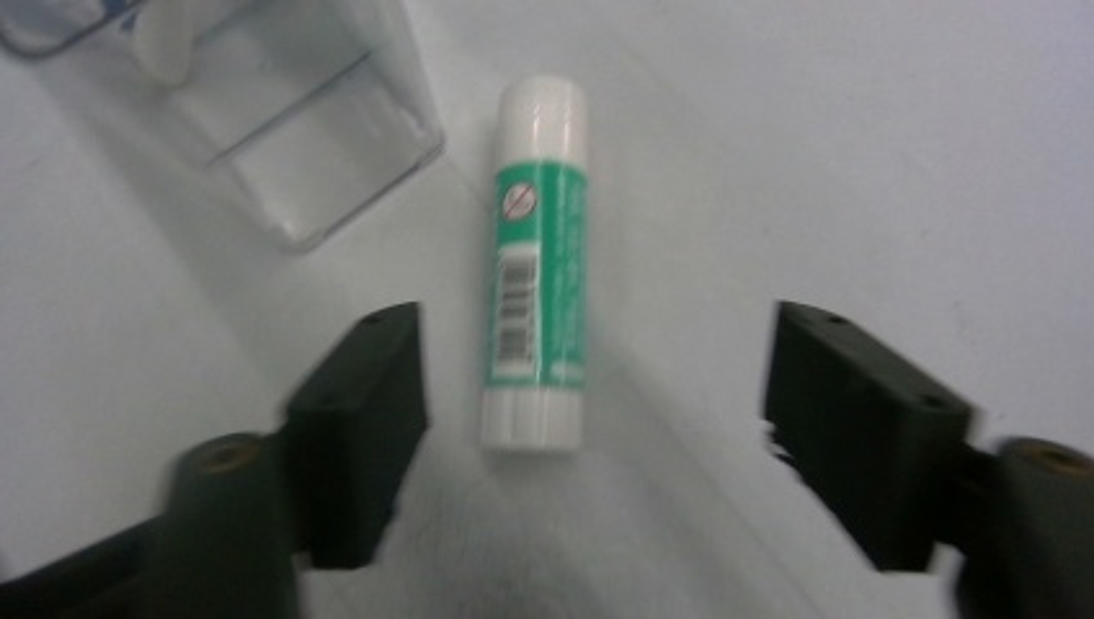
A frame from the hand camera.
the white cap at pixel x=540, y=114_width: 2.4 centimeters.
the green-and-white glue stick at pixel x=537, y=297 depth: 13.7 centimeters.
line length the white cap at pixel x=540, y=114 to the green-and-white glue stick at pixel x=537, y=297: 5.0 centimeters.
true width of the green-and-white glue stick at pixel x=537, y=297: 2.3 centimeters.
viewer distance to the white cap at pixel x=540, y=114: 14.8 centimeters.
